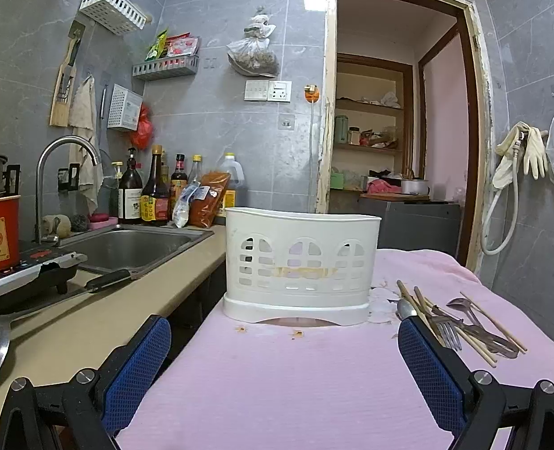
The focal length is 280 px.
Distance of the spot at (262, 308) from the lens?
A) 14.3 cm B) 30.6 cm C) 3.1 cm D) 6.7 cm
B
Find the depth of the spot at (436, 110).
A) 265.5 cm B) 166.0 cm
B
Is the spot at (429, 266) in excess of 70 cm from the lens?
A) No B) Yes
A
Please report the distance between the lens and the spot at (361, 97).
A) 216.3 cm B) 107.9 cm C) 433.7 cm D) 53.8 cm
A
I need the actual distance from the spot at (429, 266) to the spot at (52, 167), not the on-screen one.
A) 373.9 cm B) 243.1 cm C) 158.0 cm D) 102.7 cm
D
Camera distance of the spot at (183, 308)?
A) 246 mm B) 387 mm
B
